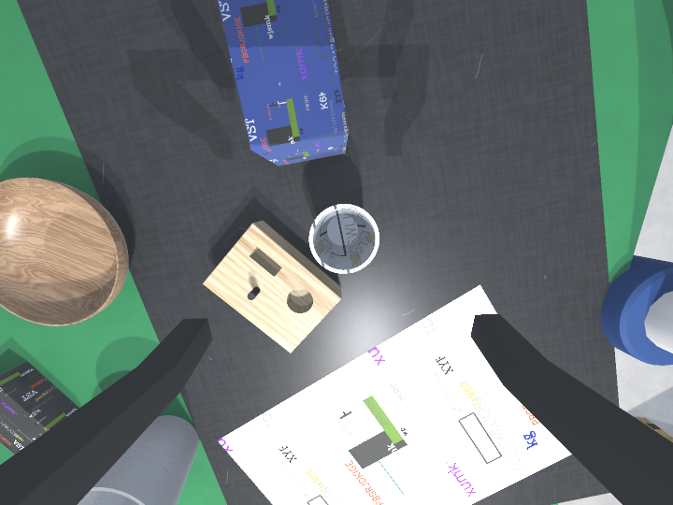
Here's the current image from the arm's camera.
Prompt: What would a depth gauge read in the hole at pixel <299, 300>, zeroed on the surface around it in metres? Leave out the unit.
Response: 0.016

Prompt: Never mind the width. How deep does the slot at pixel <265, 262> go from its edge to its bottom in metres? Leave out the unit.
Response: 0.017

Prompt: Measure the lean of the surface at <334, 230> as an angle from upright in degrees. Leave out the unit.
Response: 90

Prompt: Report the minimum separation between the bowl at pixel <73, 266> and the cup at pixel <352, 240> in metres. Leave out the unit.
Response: 0.149

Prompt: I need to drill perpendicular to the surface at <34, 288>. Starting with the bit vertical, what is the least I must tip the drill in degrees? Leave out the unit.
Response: 41

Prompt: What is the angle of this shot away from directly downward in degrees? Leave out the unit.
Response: 11

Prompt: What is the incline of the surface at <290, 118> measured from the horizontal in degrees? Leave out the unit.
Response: 0

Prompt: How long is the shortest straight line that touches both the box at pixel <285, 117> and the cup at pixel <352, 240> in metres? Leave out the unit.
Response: 0.038

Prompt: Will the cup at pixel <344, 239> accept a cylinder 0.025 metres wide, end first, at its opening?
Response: yes

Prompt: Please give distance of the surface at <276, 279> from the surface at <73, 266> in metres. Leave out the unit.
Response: 0.185

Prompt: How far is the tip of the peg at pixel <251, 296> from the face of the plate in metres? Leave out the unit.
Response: 0.014

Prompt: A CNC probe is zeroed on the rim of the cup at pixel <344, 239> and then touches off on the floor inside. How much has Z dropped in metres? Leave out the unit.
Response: 0.056

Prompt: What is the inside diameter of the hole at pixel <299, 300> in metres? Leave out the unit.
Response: 0.021

